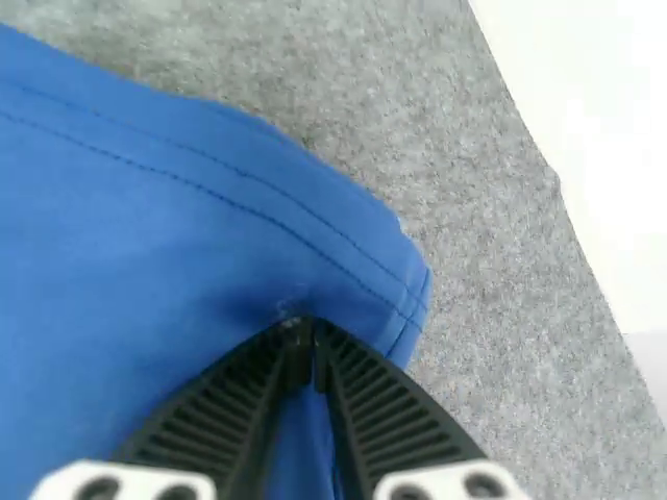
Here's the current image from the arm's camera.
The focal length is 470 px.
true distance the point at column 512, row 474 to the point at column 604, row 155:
17.2 cm
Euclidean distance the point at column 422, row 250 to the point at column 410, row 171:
4.1 cm
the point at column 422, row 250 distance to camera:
23.0 cm
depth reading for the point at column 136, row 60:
19.0 cm
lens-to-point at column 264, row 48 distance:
21.7 cm
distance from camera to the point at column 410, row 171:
23.7 cm
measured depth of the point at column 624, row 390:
26.4 cm
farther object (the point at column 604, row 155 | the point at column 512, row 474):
the point at column 604, row 155
